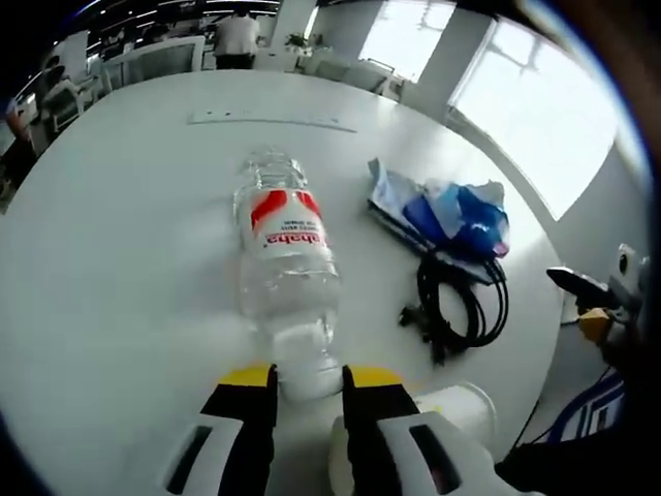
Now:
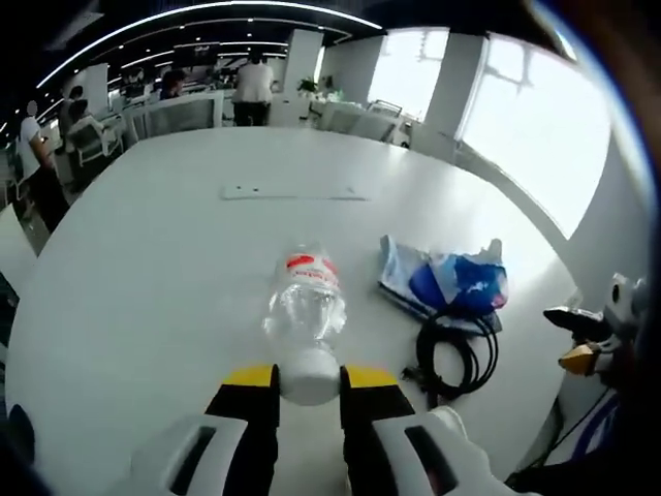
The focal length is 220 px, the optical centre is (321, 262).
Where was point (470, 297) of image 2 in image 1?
[474, 234]
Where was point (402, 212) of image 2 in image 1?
[392, 146]
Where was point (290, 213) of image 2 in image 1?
[266, 134]
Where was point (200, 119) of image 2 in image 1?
[178, 64]
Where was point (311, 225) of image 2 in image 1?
[289, 145]
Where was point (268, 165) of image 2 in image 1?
[245, 97]
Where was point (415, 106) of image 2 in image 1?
[408, 69]
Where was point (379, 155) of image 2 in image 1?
[368, 102]
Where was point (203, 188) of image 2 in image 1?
[173, 119]
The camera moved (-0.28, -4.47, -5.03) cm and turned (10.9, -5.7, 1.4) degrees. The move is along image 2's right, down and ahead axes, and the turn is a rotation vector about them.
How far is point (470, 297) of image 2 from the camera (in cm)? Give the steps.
In image 1: (474, 234)
Lens distortion: too large to triangulate
Depth by eye ≈ 24.8 cm
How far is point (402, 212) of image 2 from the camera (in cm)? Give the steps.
In image 1: (392, 146)
Lens distortion: too large to triangulate
Depth by eye ≈ 40.2 cm
